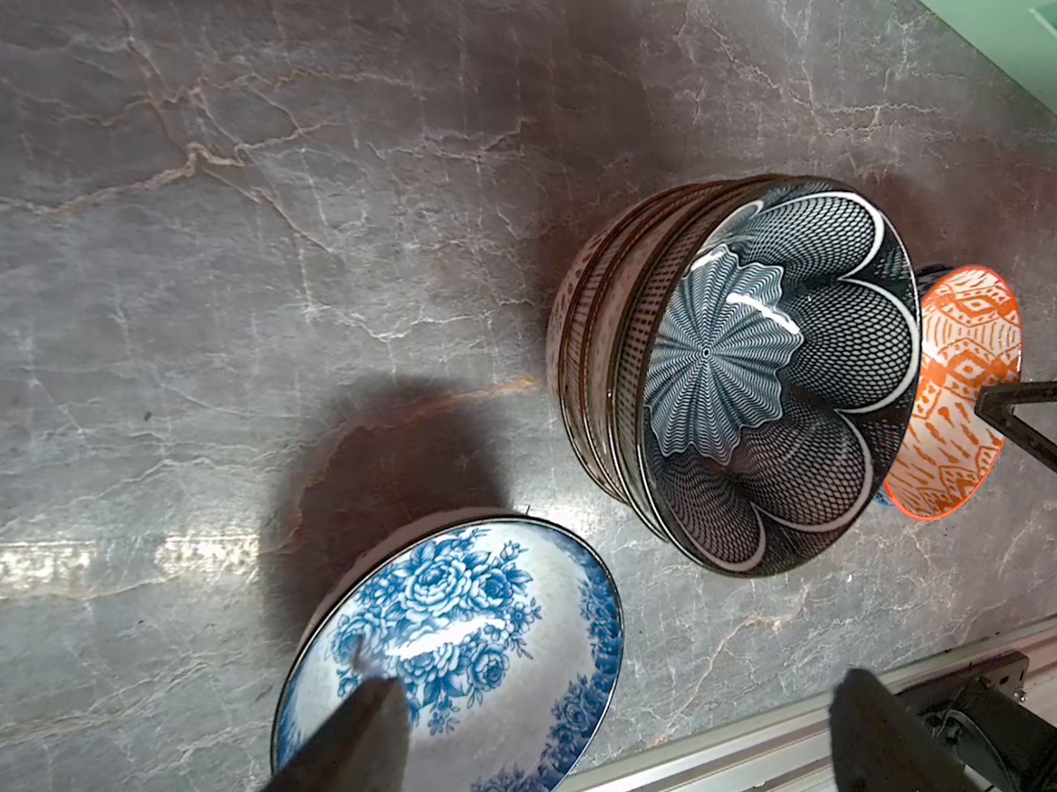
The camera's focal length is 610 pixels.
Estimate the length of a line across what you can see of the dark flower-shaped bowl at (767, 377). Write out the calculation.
Physical size ≈ 11.3 cm
Opposite edges: (715, 182), (760, 575)
Size in the image = √((760 − 715)² + (575 − 182)²) = 396 px
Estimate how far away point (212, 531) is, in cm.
20.1
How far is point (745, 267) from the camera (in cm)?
21.3
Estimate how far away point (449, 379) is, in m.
0.234
